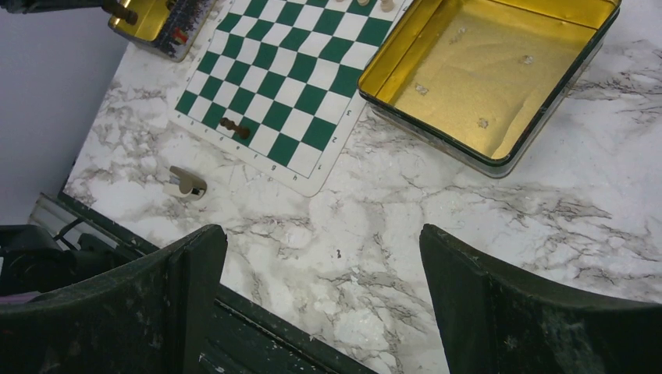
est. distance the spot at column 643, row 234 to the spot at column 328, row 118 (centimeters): 32
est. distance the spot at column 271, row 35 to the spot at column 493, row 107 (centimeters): 33
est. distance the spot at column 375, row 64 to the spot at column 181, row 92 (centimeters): 36
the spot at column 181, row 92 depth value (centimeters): 56
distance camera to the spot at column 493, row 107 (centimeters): 34
